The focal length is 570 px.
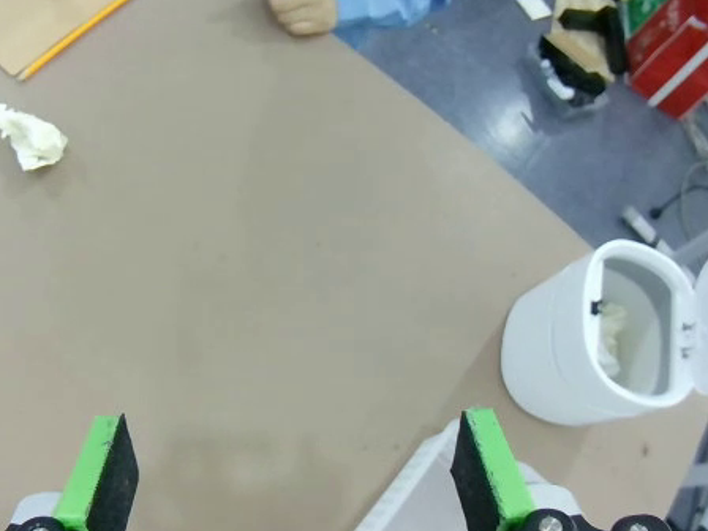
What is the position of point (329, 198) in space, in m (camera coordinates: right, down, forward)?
(-0.023, -0.064, 0.542)

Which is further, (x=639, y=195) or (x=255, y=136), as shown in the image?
(x=639, y=195)

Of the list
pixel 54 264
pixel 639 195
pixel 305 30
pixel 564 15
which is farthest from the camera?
pixel 564 15

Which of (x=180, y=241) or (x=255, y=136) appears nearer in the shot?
(x=180, y=241)

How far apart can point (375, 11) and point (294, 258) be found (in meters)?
0.316

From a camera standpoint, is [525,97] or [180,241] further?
[525,97]

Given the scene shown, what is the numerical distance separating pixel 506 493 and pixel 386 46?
6.063ft

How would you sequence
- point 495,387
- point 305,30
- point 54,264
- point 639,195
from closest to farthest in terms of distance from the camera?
point 54,264 < point 495,387 < point 305,30 < point 639,195

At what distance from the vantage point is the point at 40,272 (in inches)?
17.84

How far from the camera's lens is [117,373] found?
443mm

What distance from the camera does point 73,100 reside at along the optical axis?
1.691 feet

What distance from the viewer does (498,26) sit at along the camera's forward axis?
6.402 feet

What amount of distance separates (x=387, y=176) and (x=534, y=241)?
16.8 cm

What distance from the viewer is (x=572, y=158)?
1.806 metres

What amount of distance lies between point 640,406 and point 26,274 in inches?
20.65

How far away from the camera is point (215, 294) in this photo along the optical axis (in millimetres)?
485

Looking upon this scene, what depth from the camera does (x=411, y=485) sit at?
0.396 meters

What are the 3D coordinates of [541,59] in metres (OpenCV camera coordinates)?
(0.675, -0.726, 1.885)

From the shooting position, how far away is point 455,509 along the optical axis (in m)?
0.474

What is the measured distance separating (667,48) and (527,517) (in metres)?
2.217

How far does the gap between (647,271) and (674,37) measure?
1797 millimetres

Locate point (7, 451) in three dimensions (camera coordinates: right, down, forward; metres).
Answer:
(-0.284, 0.155, 0.397)

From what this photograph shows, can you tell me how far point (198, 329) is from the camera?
0.472 meters
